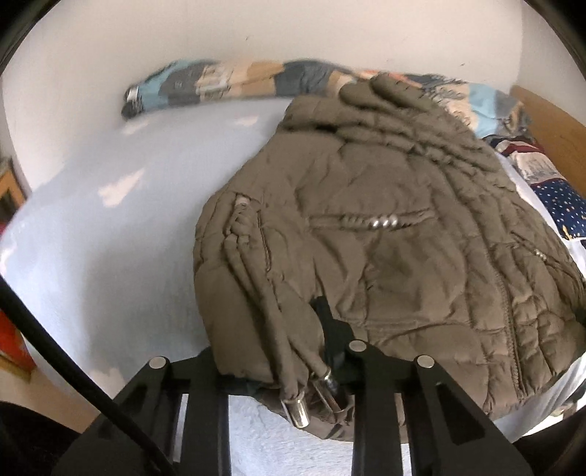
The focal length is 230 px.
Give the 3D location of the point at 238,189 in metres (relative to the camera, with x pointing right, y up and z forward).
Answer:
(-0.038, 0.039, 0.153)

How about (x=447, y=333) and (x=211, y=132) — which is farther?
(x=211, y=132)

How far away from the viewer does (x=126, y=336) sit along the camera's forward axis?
0.138 metres

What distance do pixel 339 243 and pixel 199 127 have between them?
46.7cm

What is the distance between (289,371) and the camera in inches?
2.54

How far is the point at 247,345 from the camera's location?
0.231 feet

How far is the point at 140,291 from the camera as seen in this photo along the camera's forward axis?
166mm

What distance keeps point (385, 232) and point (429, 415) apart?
0.153m

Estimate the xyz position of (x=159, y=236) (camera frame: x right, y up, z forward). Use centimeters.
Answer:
(-14.1, 0.9, 21.0)

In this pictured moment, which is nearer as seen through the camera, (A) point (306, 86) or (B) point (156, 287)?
(B) point (156, 287)

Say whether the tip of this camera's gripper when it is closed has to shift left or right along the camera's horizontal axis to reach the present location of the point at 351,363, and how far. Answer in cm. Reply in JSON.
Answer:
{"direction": "right", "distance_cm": 2.1}

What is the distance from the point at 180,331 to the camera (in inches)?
5.82

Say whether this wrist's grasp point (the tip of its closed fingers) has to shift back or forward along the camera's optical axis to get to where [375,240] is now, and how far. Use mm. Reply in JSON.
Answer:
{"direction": "forward", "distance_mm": 38}

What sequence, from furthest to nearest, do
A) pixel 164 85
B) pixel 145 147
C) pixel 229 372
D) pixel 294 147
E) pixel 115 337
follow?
pixel 164 85
pixel 145 147
pixel 294 147
pixel 115 337
pixel 229 372

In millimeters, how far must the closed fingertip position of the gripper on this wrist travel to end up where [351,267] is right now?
49

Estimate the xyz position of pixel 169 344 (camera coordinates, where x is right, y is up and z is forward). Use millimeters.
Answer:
(-93, -75, 140)

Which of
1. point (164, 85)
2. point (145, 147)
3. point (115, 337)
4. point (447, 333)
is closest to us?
point (447, 333)

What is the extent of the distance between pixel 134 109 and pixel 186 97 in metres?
0.250

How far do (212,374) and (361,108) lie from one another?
384 mm

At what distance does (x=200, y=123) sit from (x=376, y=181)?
0.467m

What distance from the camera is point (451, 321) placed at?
0.119 meters

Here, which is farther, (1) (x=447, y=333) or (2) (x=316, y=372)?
(1) (x=447, y=333)

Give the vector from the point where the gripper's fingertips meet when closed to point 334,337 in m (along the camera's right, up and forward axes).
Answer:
(0.016, -0.001, -0.050)

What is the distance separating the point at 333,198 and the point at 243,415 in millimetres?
184

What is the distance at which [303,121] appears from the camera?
29.7cm

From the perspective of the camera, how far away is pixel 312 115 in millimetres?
294

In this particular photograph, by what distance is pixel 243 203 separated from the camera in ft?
0.468
